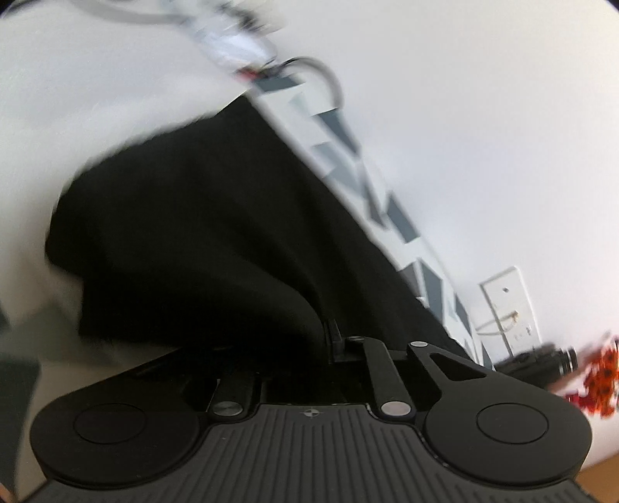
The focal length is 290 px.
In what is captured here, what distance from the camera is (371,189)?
44.9 centimetres

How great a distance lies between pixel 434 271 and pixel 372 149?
10.45 inches

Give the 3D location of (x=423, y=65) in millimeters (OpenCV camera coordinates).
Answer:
(196, -332, 393)

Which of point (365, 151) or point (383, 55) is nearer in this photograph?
point (383, 55)

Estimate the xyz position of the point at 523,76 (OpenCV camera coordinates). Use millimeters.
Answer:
(375, -317, 327)

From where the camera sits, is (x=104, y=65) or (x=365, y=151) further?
(x=365, y=151)

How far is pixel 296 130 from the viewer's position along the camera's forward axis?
0.355 metres

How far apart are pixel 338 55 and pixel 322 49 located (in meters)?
0.033

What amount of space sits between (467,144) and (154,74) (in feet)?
1.615

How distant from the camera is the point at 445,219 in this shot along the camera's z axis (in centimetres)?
52.5

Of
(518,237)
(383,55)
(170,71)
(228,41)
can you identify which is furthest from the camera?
(518,237)

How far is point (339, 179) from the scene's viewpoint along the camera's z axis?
0.375m

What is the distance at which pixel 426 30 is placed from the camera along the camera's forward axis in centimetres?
35.3

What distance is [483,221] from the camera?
0.498 m

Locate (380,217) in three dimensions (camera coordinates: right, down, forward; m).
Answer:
(0.105, -0.058, 0.427)

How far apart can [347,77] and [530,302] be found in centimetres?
63.8

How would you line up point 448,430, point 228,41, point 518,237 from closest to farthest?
point 448,430 < point 228,41 < point 518,237

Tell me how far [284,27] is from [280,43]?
3.6cm

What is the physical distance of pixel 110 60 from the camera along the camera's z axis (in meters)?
0.151

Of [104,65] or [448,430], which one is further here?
[104,65]

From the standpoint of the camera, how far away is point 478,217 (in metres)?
0.500

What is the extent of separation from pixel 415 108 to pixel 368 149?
0.119 m

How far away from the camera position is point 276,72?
0.401 metres
